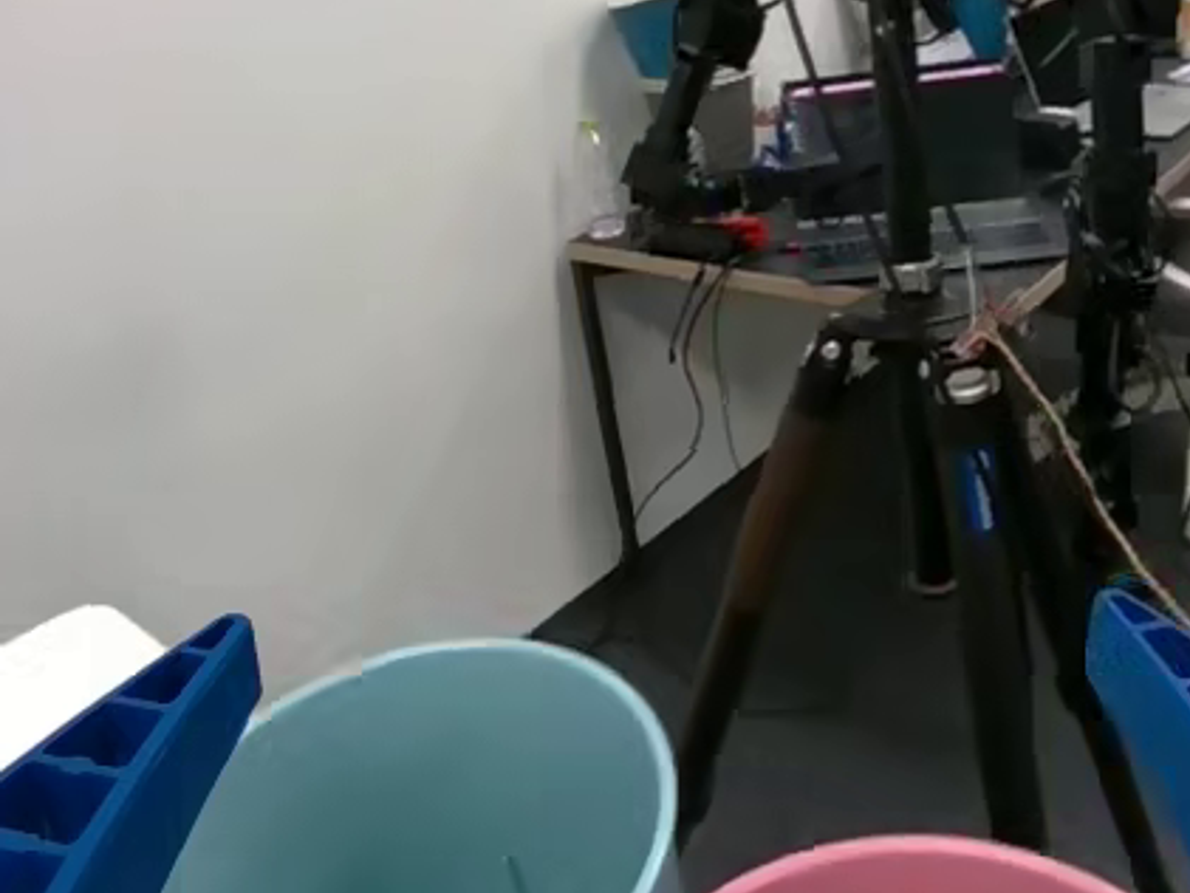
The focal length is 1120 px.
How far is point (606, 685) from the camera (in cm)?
37.0
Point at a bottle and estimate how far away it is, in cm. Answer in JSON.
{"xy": [600, 196], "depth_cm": 192.6}
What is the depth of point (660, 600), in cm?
205.1
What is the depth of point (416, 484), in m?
1.732
